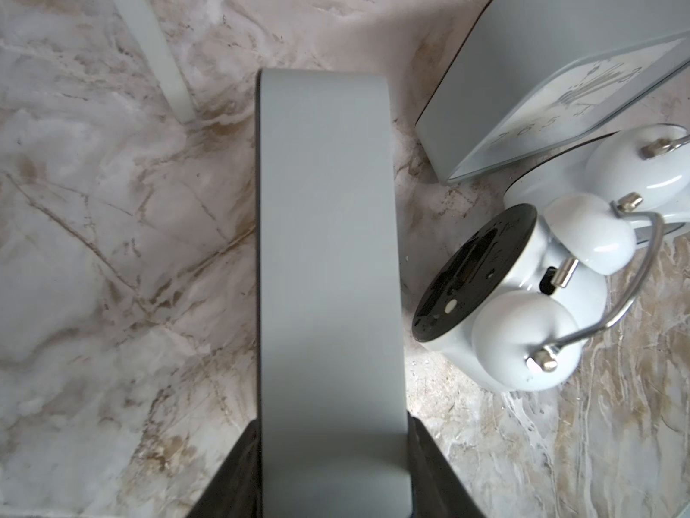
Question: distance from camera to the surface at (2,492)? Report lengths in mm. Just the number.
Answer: 133

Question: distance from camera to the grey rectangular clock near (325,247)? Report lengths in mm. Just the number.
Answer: 82

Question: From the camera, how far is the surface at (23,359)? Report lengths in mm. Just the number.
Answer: 142

